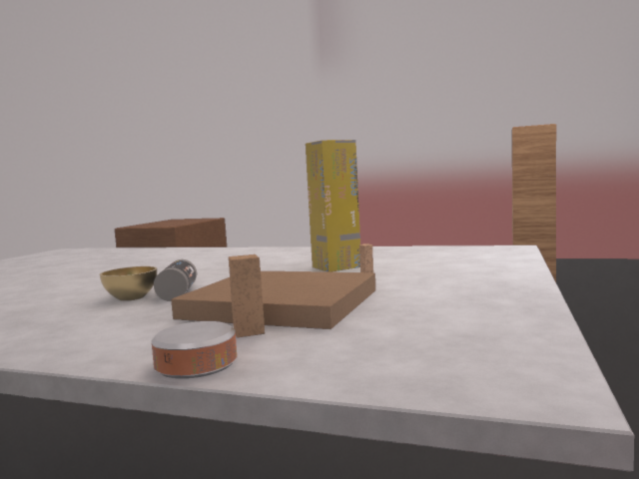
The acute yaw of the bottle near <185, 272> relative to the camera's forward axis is 5°.
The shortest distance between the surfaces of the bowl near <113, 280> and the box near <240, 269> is 26 cm.
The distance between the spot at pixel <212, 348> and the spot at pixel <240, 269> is 13 cm.
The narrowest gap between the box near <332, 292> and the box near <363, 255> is 10 cm.
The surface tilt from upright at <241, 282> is 0°.
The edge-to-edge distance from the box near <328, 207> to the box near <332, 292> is 14 cm.
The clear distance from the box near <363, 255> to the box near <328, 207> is 7 cm.
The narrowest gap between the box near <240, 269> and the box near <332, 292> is 1 cm.
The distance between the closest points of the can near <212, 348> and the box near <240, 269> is 4 cm.
